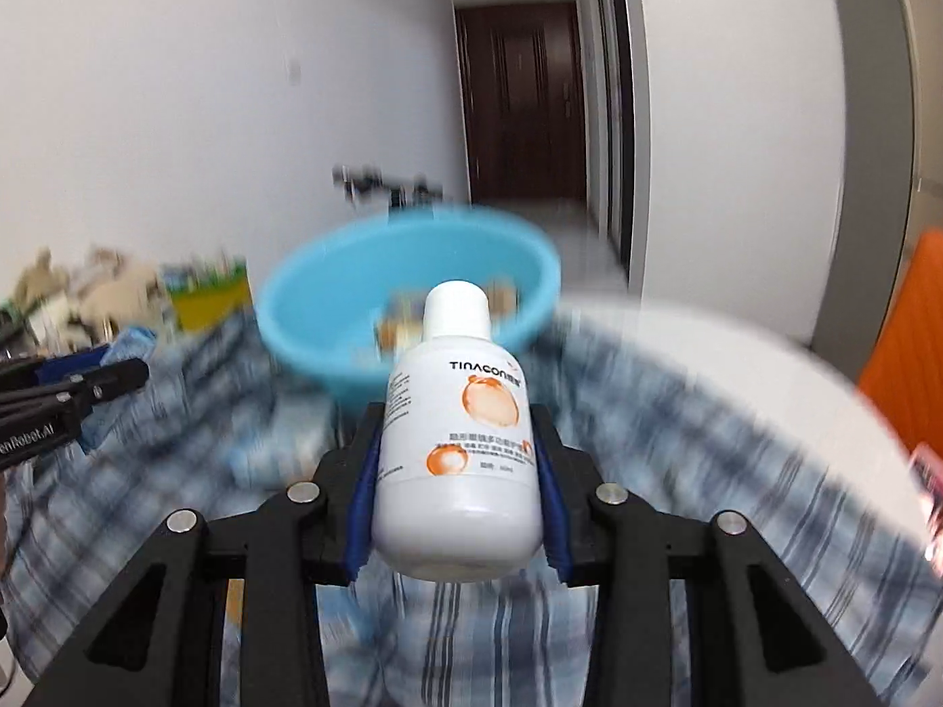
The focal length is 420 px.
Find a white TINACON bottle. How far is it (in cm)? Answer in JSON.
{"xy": [458, 449], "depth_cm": 8.9}
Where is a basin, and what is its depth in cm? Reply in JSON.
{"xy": [406, 282], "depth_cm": 54.8}
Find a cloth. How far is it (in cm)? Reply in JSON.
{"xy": [689, 408], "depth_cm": 36.4}
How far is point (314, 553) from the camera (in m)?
0.06
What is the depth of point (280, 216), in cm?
131.4
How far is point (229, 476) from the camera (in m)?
0.33
